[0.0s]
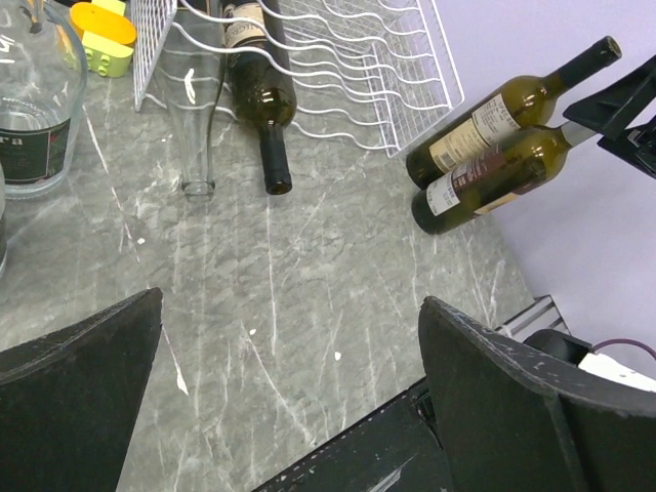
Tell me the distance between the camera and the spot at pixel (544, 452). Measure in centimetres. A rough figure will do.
About 7 cm.
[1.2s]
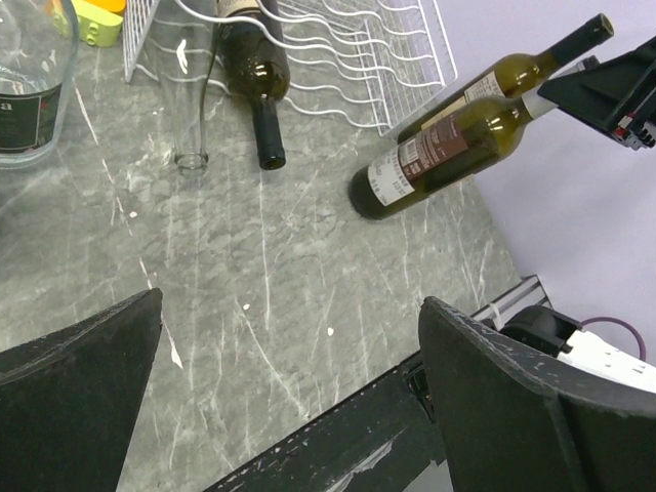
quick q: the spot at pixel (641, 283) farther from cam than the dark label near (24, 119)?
Yes.
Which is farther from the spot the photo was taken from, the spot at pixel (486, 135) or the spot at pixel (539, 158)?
The spot at pixel (539, 158).
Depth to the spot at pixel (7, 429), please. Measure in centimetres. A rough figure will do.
About 7 cm.
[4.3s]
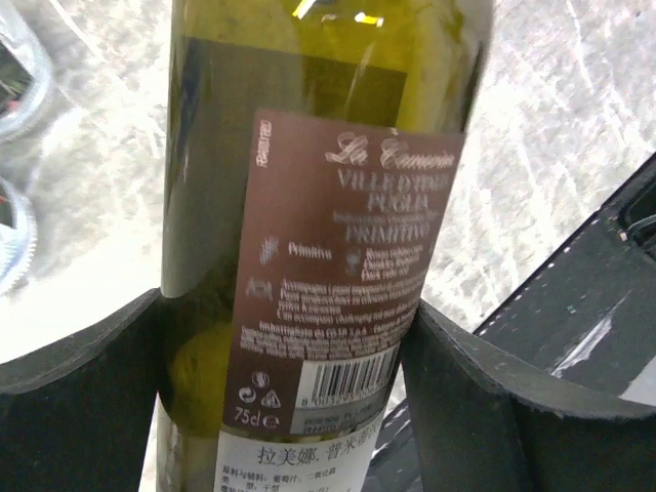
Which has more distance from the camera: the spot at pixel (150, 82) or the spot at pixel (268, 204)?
The spot at pixel (150, 82).
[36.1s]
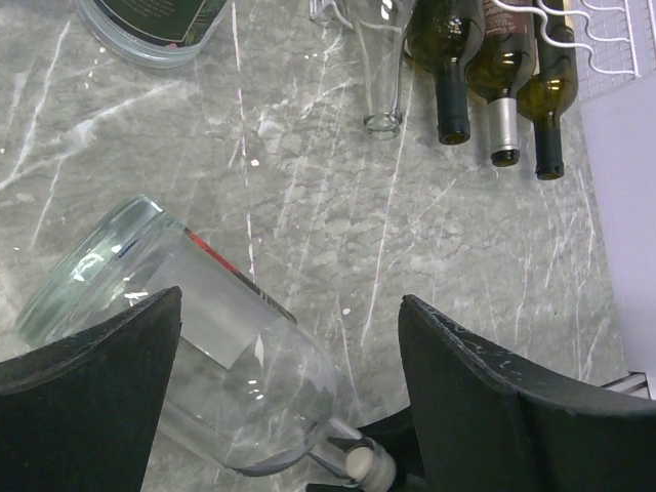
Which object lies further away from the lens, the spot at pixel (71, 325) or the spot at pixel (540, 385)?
The spot at pixel (71, 325).
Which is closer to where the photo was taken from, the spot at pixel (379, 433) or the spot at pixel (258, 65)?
The spot at pixel (379, 433).
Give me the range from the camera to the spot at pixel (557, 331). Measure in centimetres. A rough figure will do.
About 57 cm.
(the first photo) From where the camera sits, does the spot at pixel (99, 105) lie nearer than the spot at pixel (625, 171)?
Yes.
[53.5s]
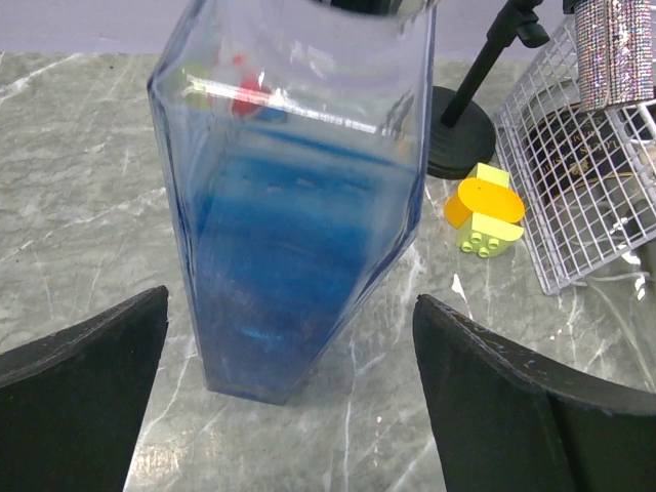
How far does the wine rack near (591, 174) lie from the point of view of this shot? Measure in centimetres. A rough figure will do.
About 36 cm.
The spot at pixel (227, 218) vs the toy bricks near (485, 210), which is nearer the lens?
The spot at pixel (227, 218).
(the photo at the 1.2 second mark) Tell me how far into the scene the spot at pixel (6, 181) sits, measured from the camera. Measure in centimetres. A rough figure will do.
About 36 cm.
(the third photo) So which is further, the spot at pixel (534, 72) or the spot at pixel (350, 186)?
The spot at pixel (534, 72).
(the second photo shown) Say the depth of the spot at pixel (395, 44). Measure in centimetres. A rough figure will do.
About 79 cm.
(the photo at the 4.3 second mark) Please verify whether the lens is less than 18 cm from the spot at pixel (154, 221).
No.
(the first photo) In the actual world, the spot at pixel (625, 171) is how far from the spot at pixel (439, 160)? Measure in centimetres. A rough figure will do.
About 28 cm.
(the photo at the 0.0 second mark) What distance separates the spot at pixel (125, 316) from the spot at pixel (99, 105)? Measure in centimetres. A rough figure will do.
About 41 cm.
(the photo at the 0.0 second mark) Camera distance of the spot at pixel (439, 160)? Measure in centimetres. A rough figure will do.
About 65 cm.
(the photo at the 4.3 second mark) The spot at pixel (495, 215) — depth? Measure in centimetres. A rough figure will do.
About 36 cm.
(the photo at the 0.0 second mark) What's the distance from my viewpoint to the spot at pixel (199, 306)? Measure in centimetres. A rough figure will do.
About 43 cm.
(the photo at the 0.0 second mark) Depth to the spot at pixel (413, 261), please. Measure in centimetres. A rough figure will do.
About 63 cm.
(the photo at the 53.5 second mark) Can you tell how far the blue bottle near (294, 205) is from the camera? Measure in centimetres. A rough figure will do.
About 10 cm.
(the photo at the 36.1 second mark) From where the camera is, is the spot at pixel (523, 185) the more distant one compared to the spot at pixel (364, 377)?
Yes.
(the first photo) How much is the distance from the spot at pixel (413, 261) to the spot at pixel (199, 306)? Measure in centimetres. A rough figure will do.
About 32 cm.
